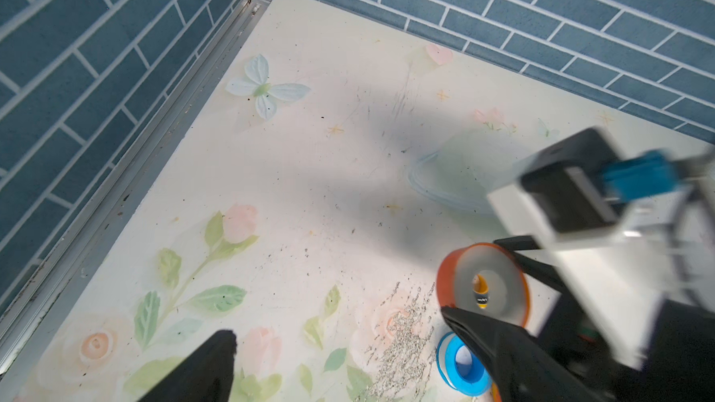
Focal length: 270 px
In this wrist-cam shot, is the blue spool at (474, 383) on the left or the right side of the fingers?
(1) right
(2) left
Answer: (1)
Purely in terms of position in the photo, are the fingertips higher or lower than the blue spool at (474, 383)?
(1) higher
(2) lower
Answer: (1)
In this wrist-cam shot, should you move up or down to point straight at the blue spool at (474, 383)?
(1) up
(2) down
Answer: (2)
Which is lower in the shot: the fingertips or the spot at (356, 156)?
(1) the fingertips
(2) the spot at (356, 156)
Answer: (1)
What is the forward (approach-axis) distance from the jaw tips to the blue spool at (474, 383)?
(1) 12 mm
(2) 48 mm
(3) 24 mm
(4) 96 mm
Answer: (4)
